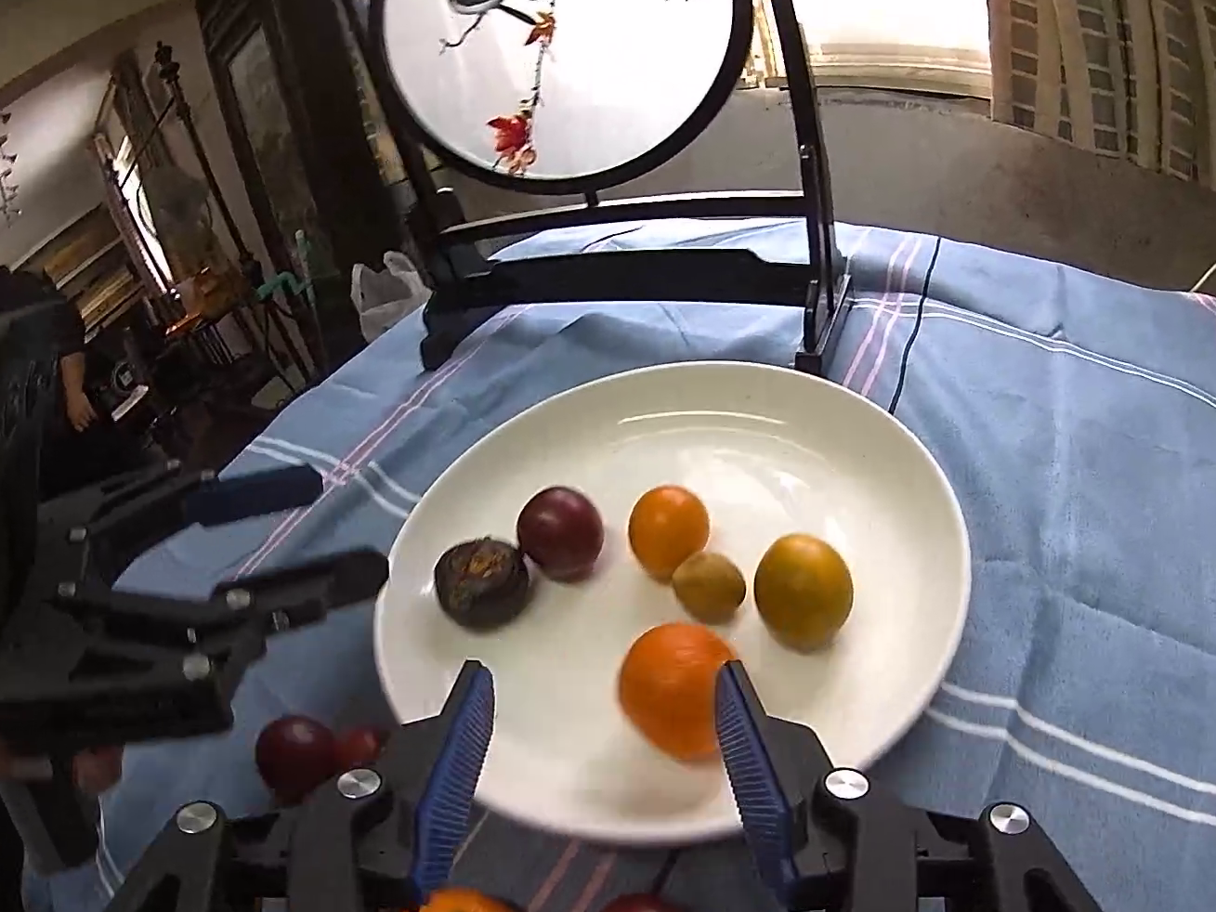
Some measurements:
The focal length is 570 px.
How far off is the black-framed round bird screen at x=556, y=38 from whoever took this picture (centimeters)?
28.6 cm
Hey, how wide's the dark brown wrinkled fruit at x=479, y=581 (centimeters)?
4.3 cm
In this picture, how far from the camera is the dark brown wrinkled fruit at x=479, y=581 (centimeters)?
24.3 cm
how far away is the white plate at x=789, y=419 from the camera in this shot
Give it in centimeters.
28.5 cm
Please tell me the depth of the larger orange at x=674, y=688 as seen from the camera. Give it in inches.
6.4 in
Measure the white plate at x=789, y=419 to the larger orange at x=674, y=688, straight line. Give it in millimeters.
177 mm
